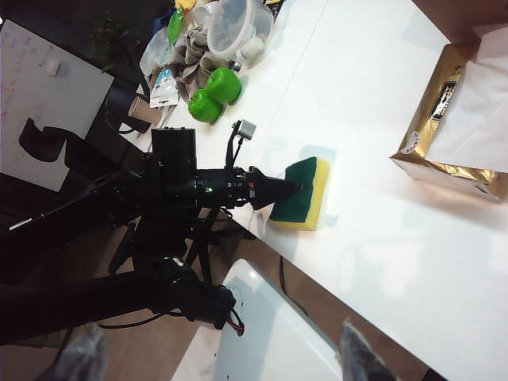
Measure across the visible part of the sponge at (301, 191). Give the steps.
Real size ≈ 11.0 cm
Opposite edges: (291, 227), (312, 156)
Size in pixels = sqrt((312 - 291)^2 + (227 - 156)^2) = 74 px
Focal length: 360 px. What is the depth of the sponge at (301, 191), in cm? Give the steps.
Distance = focal length * real size / size in pixels = 360 * 11.0 / 74 = 53.5 cm
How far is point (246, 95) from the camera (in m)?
0.84
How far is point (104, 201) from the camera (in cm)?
46.0
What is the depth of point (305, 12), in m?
0.76
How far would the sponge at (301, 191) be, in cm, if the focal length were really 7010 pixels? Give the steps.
Distance = focal length * real size / size in pixels = 7010 * 11.0 / 74 = 1042.0 cm
